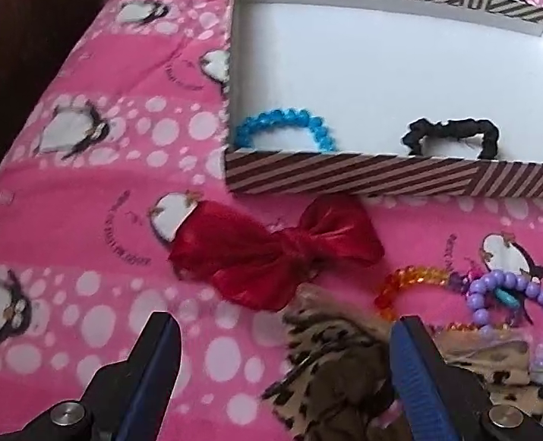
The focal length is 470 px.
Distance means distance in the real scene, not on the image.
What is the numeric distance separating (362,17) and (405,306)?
277mm

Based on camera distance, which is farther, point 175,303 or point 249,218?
point 249,218

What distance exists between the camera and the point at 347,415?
18.6 centimetres

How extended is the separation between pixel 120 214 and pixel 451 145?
22.0 centimetres

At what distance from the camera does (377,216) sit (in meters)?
0.27

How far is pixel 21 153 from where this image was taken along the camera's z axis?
28.1cm

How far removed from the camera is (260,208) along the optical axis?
26.8cm

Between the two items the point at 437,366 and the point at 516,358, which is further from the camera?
the point at 516,358

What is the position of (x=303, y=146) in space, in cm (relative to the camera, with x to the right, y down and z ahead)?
(2.0, -4.6, 29.3)

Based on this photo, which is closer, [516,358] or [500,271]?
[516,358]

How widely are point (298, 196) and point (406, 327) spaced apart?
0.17 m

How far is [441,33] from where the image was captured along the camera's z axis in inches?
15.31

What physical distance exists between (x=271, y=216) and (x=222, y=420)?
116 mm

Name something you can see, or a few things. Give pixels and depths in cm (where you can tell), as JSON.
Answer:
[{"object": "brown leopard scrunchie", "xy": [339, 425], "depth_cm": 18.4}, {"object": "striped box", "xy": [442, 178], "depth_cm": 26.1}, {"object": "blue bead bracelet", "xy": [284, 129]}, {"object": "black scrunchie", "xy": [453, 131], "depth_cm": 30.0}, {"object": "red bow", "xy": [275, 250], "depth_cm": 22.9}]

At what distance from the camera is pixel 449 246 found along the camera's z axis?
0.853ft

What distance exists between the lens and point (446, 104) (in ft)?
1.08

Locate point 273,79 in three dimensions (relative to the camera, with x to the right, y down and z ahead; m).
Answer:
(0.001, -0.103, 0.331)

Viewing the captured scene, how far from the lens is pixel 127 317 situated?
0.731ft
